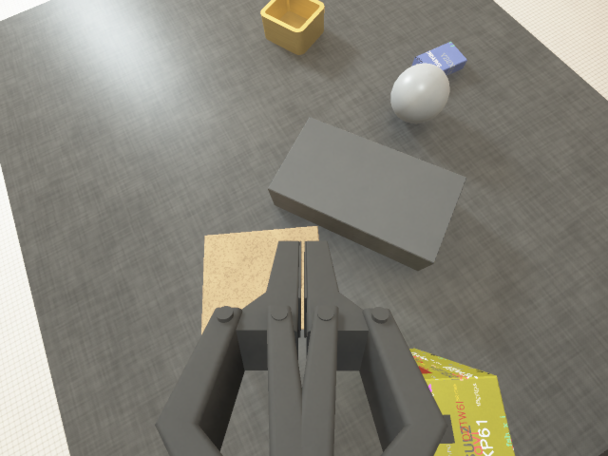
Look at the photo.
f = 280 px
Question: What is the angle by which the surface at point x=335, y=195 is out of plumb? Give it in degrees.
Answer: 90

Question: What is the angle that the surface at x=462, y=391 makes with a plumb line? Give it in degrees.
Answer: 90

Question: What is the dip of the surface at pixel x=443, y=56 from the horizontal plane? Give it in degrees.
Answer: 0

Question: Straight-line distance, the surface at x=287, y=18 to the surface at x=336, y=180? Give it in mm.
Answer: 309

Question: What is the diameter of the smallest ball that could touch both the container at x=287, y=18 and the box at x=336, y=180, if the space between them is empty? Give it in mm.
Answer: 150

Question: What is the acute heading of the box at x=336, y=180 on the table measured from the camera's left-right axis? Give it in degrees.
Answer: 27

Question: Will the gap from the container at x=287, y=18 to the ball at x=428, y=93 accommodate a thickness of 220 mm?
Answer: No.

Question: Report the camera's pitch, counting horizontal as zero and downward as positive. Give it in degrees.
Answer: 72

